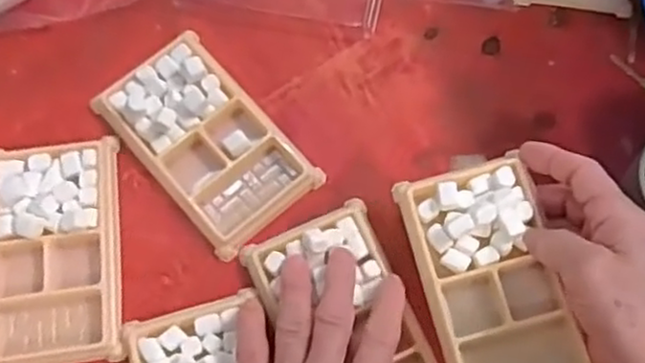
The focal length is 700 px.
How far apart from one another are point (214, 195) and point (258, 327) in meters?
0.095

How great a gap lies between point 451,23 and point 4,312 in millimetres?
333

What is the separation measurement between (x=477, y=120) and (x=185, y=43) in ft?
0.647

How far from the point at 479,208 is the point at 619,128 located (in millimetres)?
132

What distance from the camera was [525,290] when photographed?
1.257 ft

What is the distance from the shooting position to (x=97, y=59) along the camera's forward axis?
47.3cm

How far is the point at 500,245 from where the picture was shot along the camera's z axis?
1.267 feet

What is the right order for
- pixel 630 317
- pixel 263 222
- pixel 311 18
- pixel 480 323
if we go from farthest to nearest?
pixel 311 18
pixel 263 222
pixel 480 323
pixel 630 317

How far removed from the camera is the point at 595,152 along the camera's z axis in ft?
1.439

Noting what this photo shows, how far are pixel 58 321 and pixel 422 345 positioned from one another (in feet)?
0.698

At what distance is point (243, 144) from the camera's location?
443mm

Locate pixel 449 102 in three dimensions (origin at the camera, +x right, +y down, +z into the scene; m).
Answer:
(0.083, -0.051, 0.456)

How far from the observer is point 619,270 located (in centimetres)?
32.4

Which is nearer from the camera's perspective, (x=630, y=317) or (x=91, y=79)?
(x=630, y=317)

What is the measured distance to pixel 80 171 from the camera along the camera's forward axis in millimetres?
439

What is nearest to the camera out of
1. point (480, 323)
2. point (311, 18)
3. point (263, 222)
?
point (480, 323)

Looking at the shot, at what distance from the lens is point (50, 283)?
0.420 m

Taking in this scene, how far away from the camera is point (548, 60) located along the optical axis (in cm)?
46.1

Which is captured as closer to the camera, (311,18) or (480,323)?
(480,323)

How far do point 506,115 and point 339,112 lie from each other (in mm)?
109

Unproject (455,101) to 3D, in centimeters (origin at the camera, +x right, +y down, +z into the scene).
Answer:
(8.7, -5.3, 45.7)

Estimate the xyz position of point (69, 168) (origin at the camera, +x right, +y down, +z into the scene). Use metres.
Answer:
(-0.154, -0.008, 0.440)
